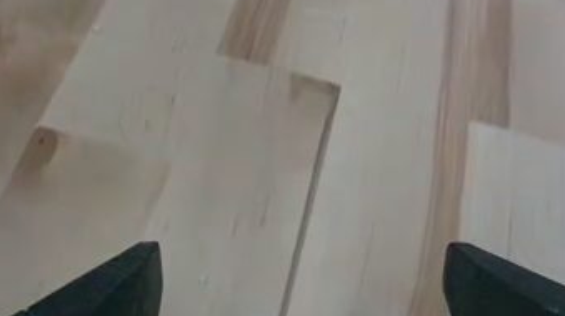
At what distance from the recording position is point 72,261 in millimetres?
144

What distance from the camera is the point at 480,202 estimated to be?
16.7cm

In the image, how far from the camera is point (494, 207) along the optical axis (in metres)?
0.167

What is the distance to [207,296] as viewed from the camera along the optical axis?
14.4 cm

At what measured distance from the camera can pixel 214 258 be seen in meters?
0.149

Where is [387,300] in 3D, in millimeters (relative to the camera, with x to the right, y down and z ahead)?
(29, 39, 150)

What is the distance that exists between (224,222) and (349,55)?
0.074m

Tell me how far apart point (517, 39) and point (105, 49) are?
145mm

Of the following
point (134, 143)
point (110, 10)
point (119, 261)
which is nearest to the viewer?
point (119, 261)

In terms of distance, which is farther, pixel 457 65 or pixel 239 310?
pixel 457 65

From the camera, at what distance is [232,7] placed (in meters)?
0.192

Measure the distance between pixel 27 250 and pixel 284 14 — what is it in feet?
0.377

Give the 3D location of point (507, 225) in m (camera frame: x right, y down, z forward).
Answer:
(0.067, 0.020, 0.165)

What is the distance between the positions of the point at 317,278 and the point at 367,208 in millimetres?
27

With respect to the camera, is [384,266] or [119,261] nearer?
[119,261]

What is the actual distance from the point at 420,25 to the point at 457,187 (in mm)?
64

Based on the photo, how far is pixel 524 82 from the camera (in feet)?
0.626

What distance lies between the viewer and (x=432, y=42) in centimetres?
19.4

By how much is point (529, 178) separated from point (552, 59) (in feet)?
0.170

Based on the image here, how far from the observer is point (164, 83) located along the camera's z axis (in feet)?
0.570

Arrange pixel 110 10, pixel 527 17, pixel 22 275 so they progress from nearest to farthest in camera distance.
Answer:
pixel 22 275, pixel 110 10, pixel 527 17

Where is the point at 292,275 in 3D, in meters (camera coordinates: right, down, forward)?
(0.003, 0.033, 0.150)

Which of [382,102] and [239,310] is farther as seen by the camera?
[382,102]
